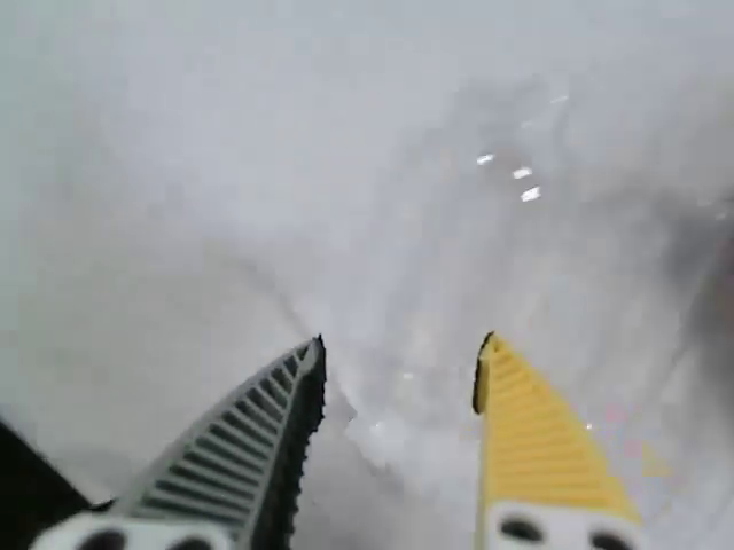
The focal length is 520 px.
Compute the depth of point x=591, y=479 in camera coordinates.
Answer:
Along the camera's viewing axis, point x=591, y=479 is 0.086 m out.
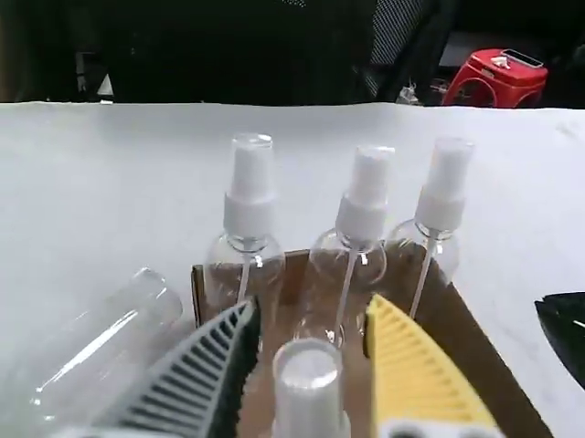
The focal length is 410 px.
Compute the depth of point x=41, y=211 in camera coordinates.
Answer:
Along the camera's viewing axis, point x=41, y=211 is 0.318 m out.
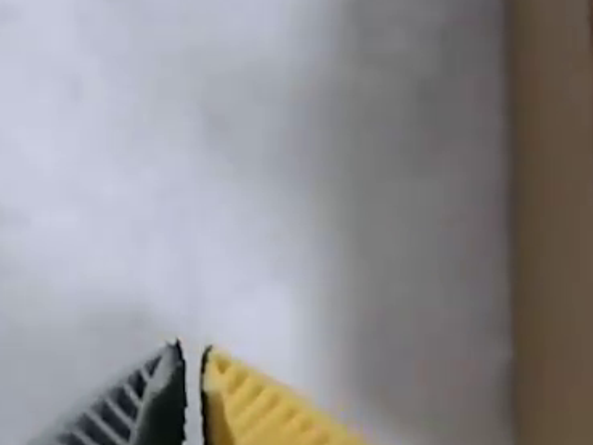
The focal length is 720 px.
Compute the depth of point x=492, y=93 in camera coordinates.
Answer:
Along the camera's viewing axis, point x=492, y=93 is 0.158 m out.
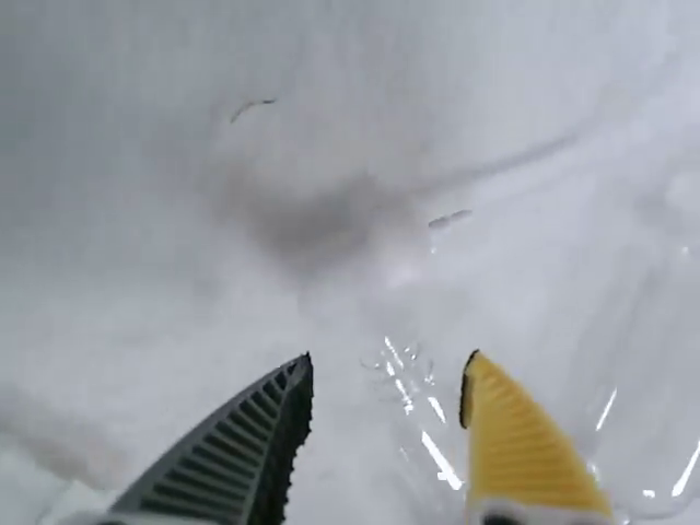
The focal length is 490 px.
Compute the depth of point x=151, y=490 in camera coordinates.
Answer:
Along the camera's viewing axis, point x=151, y=490 is 0.079 m out.
